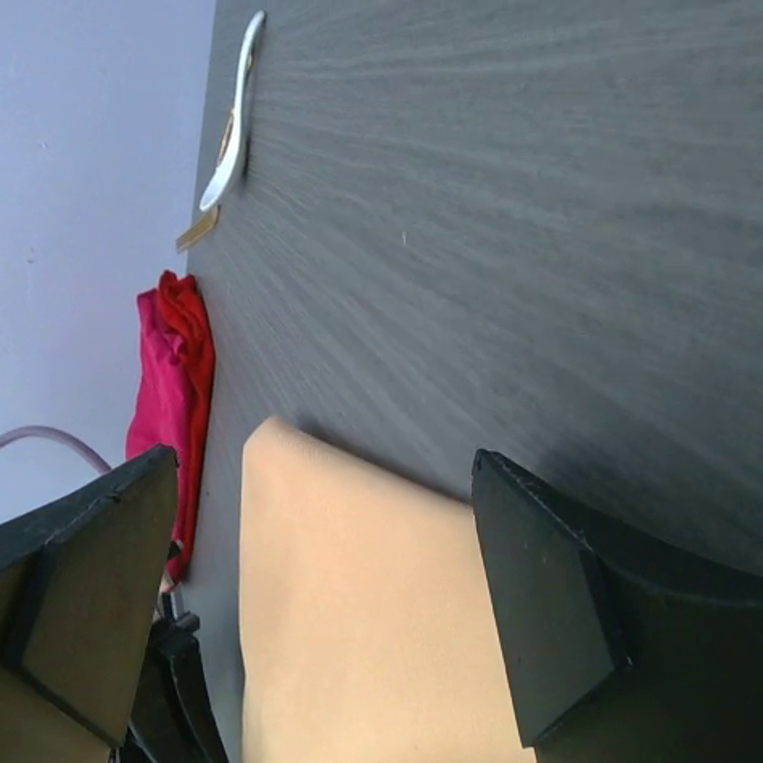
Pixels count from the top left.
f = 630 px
**Say the white spoon seen at (232, 160) is blown rightward. Does it drift toward the edge or the middle of the image?
A. the middle
B. the edge**
A. the middle

**Which direction, right or left, do you sweep the white spoon seen at (232, 160) to get it closer to the gripper, as the camera sees it?
A. right
B. left**
A. right

